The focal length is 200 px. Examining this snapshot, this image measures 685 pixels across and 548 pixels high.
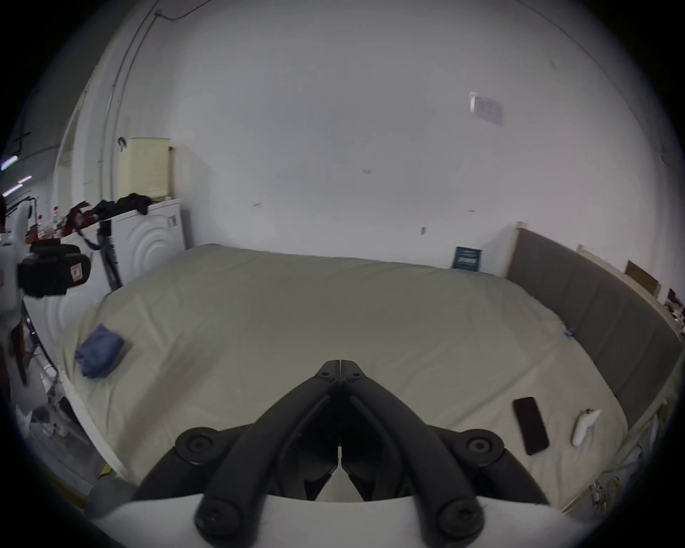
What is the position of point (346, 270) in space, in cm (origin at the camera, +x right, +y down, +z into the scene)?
(1.6, -1.9, 90.8)

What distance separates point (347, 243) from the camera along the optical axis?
3.687ft

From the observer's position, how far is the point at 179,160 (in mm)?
1032

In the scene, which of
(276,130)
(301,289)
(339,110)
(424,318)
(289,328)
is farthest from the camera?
(276,130)

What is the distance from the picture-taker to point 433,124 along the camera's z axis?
2.621ft

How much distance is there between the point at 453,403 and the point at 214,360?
1.747 feet

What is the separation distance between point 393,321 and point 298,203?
2.716 feet

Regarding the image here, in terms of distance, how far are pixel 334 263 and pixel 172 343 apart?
763 millimetres

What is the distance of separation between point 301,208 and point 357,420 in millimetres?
1121

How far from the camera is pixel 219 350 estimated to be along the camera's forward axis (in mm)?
414

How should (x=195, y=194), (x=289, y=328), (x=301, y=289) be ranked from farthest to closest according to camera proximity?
(x=195, y=194) → (x=301, y=289) → (x=289, y=328)

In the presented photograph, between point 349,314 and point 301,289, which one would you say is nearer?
point 349,314

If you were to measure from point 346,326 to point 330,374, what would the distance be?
18.42 inches

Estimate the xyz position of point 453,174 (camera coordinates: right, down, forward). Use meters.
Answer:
(0.587, -0.530, 0.891)

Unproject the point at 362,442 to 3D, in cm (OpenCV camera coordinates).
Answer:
(0.9, 7.4, 7.0)

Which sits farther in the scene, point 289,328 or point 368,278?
point 368,278

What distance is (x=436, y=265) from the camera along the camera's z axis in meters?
1.097

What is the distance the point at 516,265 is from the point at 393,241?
73.4 cm

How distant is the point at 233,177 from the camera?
1055 millimetres

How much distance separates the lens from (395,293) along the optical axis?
0.735 metres

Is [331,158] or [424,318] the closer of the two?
[424,318]

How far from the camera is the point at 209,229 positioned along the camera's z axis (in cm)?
121.8

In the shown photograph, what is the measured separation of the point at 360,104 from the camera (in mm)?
814
